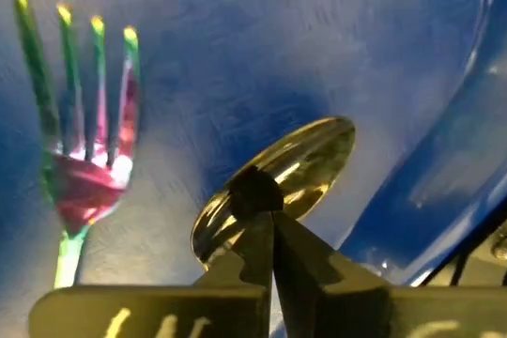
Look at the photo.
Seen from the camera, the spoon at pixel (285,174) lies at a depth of 10.1 cm.
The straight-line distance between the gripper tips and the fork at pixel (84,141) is 6.5 cm.
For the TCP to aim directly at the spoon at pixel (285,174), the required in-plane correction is 0.5 cm right and 1.9 cm up.
